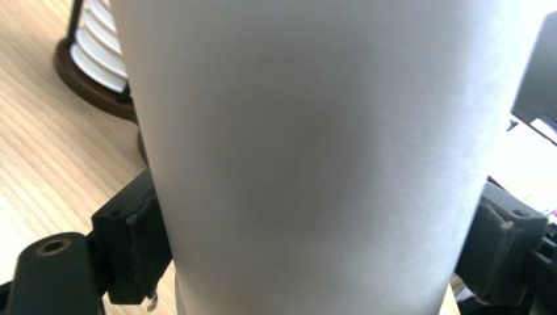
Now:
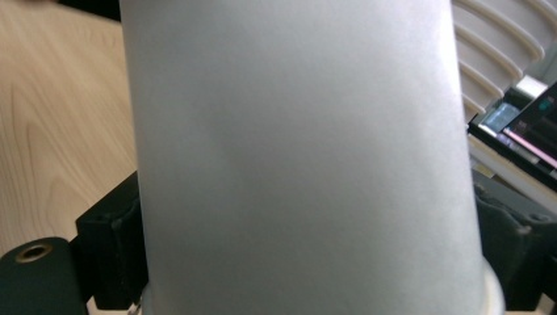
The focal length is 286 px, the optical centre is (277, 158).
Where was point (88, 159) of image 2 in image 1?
out of view
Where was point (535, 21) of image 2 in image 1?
out of view
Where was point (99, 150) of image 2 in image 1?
out of view
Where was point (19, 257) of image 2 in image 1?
on the gripper
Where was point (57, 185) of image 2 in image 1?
out of view
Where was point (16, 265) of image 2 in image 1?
on the gripper
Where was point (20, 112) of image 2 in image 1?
out of view
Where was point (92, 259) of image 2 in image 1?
on the gripper
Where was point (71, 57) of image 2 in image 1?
out of view
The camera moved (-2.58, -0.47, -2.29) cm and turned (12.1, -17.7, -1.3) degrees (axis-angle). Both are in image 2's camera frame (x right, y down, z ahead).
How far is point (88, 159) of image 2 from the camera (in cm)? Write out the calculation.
In image 1: out of view, so can't triangulate
Estimated depth ≈ 20.5 cm
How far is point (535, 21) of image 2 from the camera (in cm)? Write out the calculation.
In image 1: out of view, so can't triangulate
Estimated depth ≈ 15.7 cm
